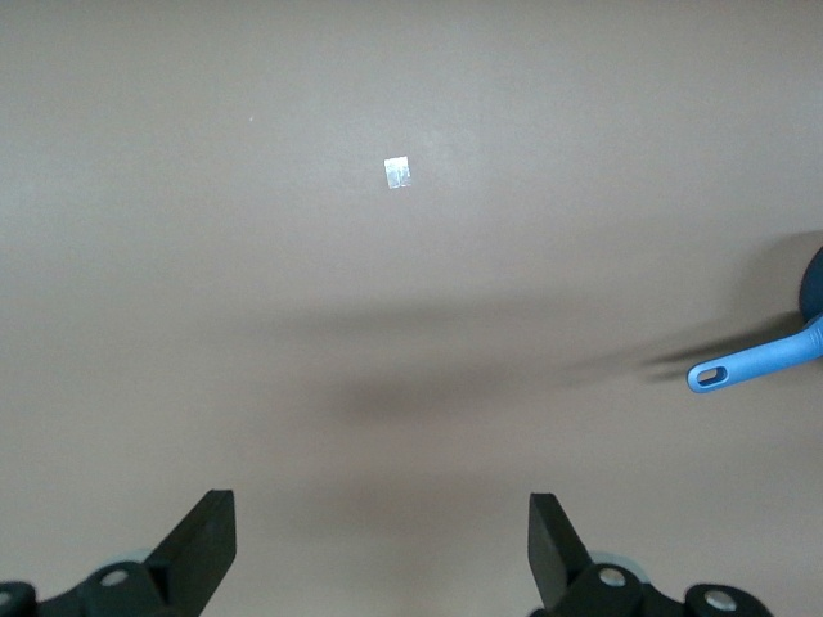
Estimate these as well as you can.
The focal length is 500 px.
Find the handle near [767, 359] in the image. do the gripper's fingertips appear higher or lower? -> Lower
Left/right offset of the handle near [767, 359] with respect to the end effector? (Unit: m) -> Right by 0.334 meters
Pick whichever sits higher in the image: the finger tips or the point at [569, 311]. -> The point at [569, 311]
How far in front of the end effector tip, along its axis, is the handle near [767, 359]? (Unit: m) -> About 0.293 meters
